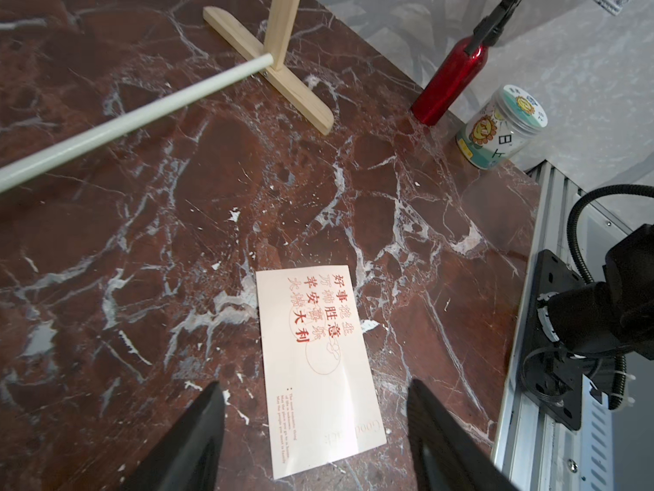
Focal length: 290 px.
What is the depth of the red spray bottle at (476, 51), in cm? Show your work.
Real size ~ 4.2 cm
Opposite edges: (460, 40), (487, 59)
Size in the image = sqrt((487 - 460)**2 + (59 - 40)**2) = 33 px
Depth = focal length * real size / size in the image = 290 * 4.2 / 33 = 36.9 cm
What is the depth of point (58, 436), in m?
0.176
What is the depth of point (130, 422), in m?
0.190
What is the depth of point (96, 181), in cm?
25.1
